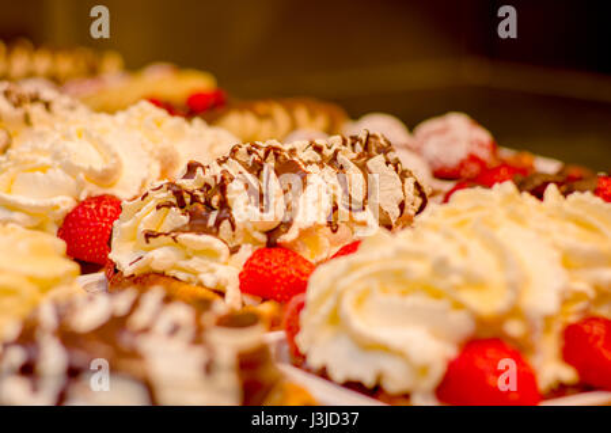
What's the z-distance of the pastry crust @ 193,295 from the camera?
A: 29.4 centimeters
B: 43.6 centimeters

B

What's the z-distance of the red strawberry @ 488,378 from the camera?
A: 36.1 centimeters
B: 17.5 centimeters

A

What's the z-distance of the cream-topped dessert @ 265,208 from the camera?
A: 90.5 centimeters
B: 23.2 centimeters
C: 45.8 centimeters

C

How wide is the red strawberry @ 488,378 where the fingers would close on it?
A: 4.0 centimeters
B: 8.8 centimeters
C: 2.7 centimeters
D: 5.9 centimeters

C

